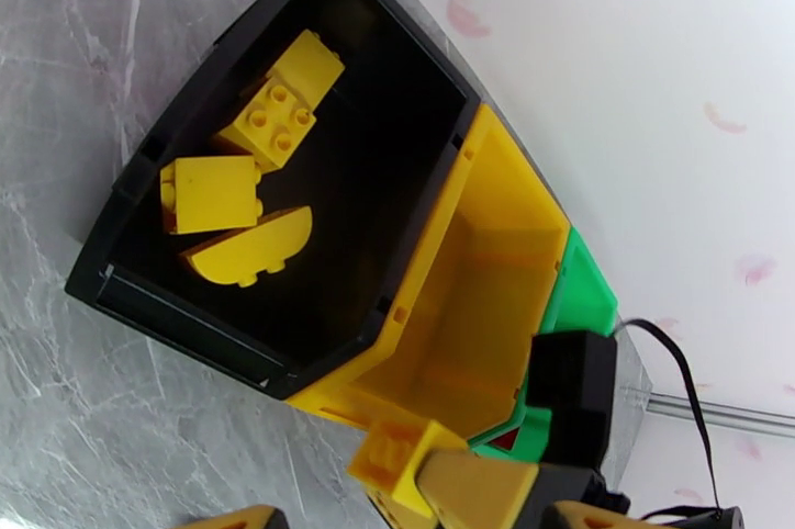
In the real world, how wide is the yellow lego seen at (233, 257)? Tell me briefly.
About 20 millimetres.
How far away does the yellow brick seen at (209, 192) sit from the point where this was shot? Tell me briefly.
The yellow brick seen at (209, 192) sits about 178 millimetres away.
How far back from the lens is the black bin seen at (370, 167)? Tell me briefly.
The depth is 250 millimetres.
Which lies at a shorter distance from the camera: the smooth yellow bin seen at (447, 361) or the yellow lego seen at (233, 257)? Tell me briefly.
The yellow lego is closer.
